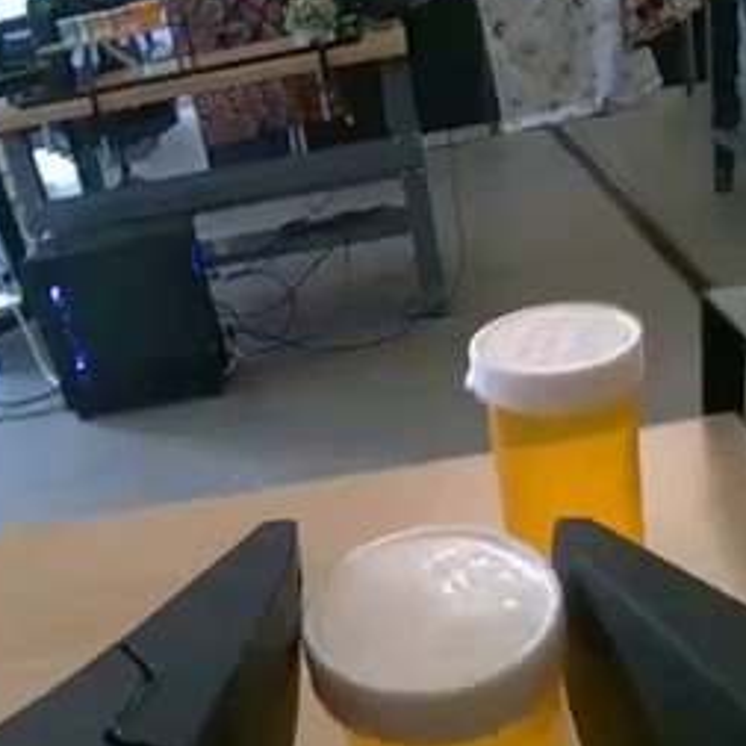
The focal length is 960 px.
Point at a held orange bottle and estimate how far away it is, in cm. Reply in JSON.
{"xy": [429, 717], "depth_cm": 9.2}
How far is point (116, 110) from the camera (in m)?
2.72
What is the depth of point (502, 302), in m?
3.05
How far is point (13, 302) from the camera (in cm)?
336.5
